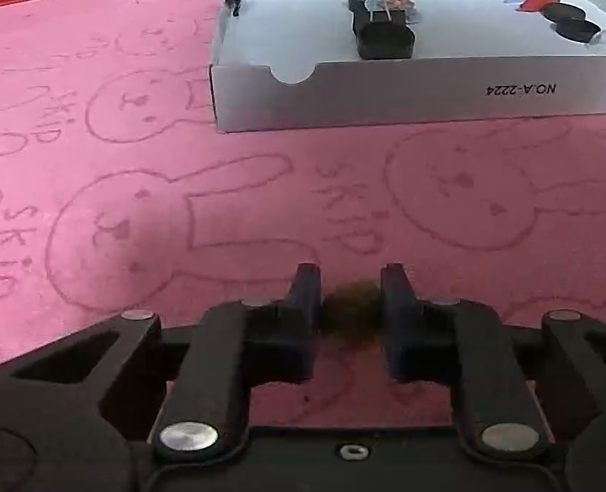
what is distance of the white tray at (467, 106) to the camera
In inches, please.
Approx. 9.7 in
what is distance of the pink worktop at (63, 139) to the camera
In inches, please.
Approx. 10.2 in
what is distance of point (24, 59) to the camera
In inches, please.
Approx. 13.5 in
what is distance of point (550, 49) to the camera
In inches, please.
Approx. 12.4 in
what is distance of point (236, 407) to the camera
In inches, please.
Approx. 2.8 in
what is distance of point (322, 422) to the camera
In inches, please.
Approx. 5.9 in
